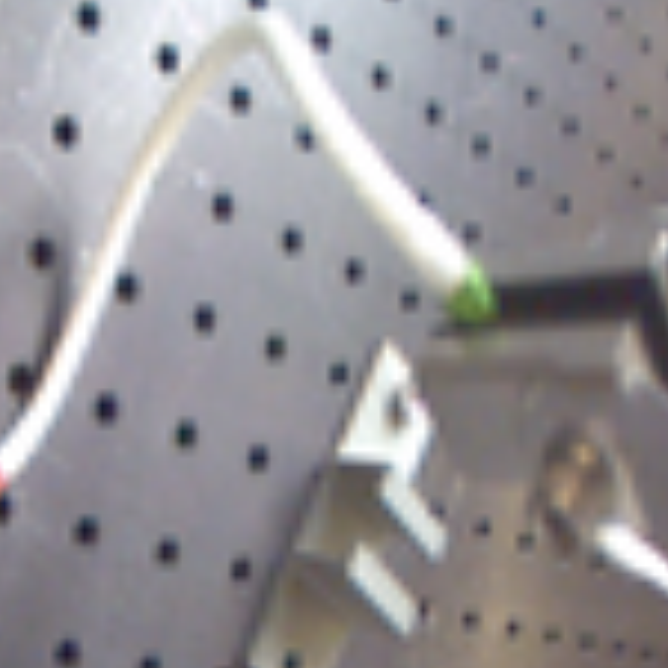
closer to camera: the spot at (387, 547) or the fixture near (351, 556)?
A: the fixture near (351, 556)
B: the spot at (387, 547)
A
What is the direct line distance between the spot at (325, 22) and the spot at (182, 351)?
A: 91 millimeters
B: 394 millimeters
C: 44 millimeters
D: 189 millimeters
A
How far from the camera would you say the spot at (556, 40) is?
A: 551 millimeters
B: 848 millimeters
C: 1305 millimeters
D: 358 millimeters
D
